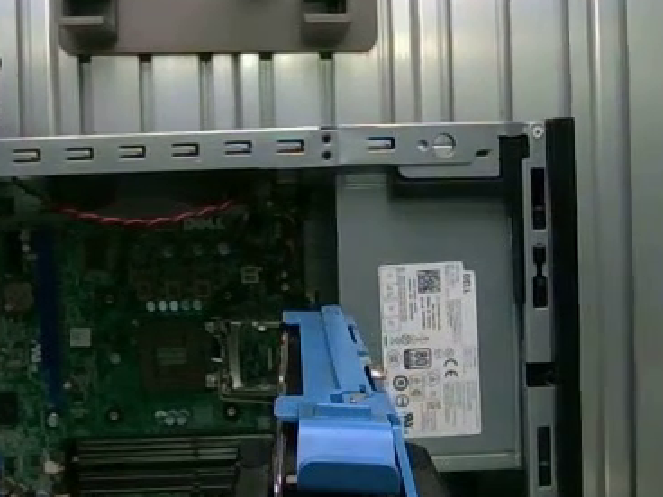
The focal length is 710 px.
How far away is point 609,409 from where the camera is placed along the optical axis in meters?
0.499

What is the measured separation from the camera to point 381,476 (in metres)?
0.123

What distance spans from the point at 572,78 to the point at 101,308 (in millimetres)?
343

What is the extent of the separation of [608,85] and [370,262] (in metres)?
0.263

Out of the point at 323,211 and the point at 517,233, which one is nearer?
the point at 517,233

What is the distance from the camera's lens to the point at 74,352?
44.5cm

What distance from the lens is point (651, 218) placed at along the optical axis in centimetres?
49.1

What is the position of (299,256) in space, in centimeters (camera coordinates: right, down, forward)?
(-2.0, 0.5, 45.0)

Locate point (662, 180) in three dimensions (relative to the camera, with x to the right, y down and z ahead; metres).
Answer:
(0.222, -0.046, 0.490)

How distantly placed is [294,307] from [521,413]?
0.561 feet

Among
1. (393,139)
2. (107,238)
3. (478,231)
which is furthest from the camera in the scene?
(107,238)

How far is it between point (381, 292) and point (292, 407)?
169mm

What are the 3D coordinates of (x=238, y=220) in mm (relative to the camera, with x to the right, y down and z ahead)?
(-59, -18, 446)

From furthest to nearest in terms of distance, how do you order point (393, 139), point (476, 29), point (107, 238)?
1. point (476, 29)
2. point (107, 238)
3. point (393, 139)

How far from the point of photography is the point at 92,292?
0.443 m

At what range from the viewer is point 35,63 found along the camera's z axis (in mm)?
449

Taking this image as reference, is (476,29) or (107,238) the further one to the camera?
(476,29)

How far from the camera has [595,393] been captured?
0.497 meters

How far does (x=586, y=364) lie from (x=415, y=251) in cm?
23.5

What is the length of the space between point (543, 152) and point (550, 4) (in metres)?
0.213

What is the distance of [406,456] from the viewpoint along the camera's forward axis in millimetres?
135

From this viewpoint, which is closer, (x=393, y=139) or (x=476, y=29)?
(x=393, y=139)

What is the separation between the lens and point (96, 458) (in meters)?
0.450
